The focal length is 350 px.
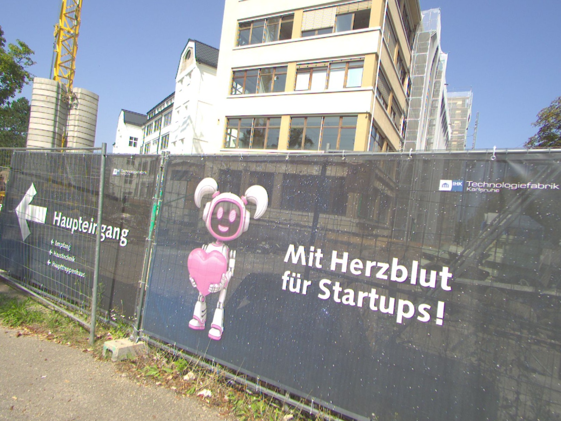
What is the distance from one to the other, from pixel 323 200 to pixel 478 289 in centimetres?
116

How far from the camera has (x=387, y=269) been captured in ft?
7.54

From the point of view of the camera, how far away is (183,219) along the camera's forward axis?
3311mm

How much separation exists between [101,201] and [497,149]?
156 inches

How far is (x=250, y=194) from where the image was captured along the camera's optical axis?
2.97 metres

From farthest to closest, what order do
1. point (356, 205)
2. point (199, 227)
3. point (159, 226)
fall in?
point (159, 226) → point (199, 227) → point (356, 205)

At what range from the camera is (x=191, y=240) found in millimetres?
3260

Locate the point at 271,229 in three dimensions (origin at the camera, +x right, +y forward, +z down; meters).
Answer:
(-0.07, 2.79, 0.15)

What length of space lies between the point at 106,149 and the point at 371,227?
2.74 meters

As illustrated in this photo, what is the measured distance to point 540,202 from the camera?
1920 millimetres

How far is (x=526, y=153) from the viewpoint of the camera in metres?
1.99

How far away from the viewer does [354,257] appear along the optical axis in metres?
2.43

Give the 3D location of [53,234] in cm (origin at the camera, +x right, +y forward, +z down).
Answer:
(-300, 458, 31)

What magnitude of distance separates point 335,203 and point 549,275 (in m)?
1.31

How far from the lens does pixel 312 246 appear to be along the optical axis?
262 cm

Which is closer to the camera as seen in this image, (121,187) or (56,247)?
(121,187)

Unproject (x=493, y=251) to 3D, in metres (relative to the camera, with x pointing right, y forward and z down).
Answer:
(1.25, 2.02, 0.23)

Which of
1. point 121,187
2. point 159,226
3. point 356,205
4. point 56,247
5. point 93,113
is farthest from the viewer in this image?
point 93,113

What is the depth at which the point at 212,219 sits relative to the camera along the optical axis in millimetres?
3126

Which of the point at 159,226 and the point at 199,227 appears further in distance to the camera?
the point at 159,226

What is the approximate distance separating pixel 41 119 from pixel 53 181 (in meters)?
16.6

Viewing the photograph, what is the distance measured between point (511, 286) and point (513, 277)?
6 centimetres

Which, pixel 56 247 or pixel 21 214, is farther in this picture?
pixel 21 214
